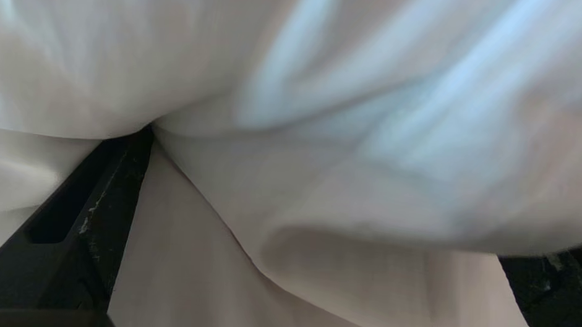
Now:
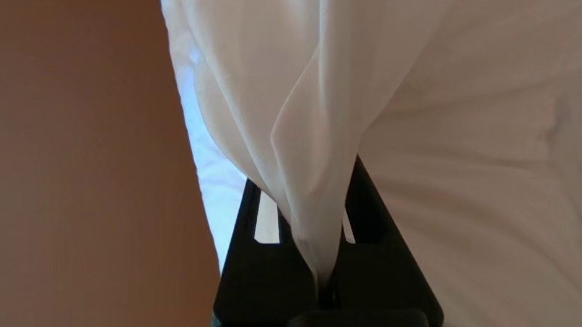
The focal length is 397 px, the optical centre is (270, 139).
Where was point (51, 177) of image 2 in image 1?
out of view
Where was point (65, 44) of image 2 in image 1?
out of view
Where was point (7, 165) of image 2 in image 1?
out of view
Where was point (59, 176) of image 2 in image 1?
out of view
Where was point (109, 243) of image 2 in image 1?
out of view
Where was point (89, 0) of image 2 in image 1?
out of view
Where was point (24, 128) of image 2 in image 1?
out of view
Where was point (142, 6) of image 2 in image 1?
out of view
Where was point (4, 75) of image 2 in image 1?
out of view
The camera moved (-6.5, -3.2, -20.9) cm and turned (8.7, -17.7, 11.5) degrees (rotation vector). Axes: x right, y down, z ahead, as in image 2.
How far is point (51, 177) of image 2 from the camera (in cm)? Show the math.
Same point in image 1: out of view, so can't triangulate
Depth by eye ≈ 136.8 cm
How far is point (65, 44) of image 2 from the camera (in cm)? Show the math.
Same point in image 1: out of view, so can't triangulate
Depth by eye ≈ 154.2 cm
